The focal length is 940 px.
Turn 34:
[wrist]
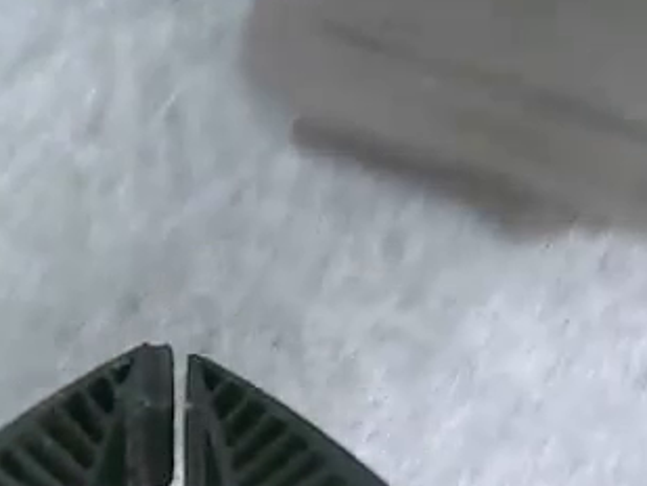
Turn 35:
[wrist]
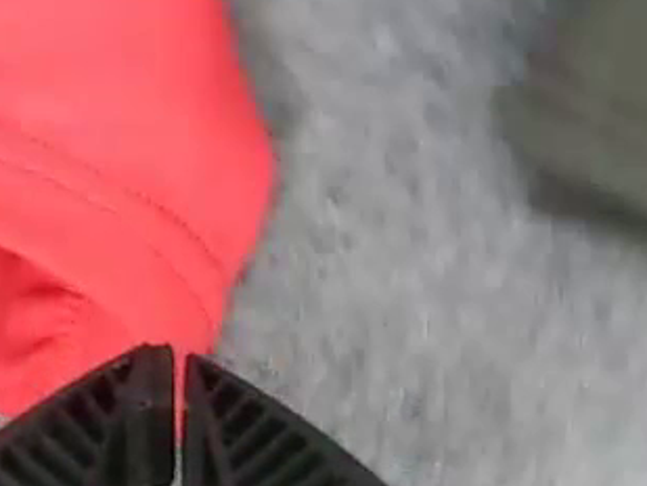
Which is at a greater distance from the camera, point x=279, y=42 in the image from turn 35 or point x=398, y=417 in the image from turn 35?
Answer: point x=398, y=417 in the image from turn 35
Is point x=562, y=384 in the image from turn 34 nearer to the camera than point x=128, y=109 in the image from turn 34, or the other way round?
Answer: point x=128, y=109 in the image from turn 34
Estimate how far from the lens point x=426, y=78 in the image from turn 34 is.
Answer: 0.191 meters
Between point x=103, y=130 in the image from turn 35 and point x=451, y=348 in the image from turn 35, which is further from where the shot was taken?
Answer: point x=451, y=348 in the image from turn 35
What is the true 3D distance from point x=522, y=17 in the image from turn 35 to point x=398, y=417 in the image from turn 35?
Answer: 0.108 meters
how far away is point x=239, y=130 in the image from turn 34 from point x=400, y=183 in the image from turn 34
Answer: 0.041 meters
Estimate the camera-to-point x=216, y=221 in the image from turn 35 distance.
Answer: 0.206 meters
